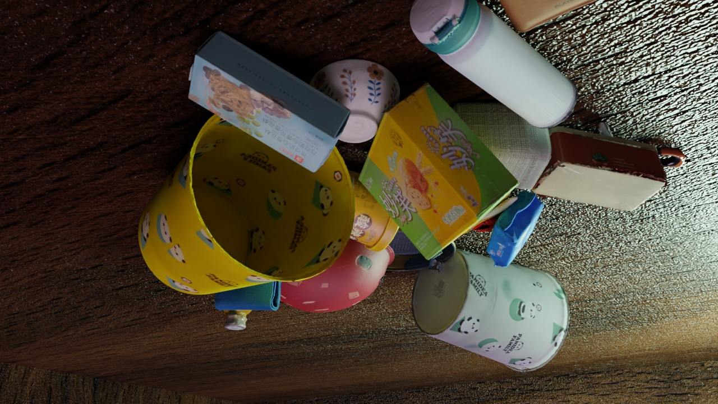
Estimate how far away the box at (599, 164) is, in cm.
72.3
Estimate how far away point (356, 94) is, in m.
0.596
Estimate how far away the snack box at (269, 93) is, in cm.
57.8
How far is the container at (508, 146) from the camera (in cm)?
67.1
